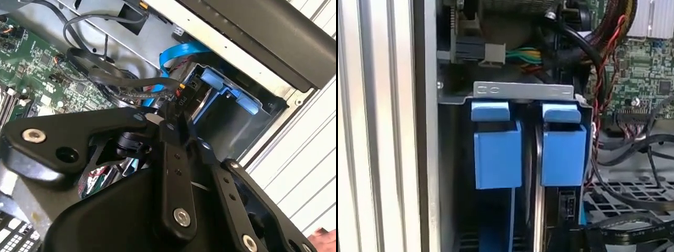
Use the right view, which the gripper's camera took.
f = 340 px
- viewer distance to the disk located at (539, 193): 16.0 cm
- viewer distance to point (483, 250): 22.6 cm
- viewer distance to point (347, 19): 29.2 cm
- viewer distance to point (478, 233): 24.6 cm
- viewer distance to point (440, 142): 14.0 cm
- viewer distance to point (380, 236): 31.9 cm
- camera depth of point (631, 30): 27.2 cm
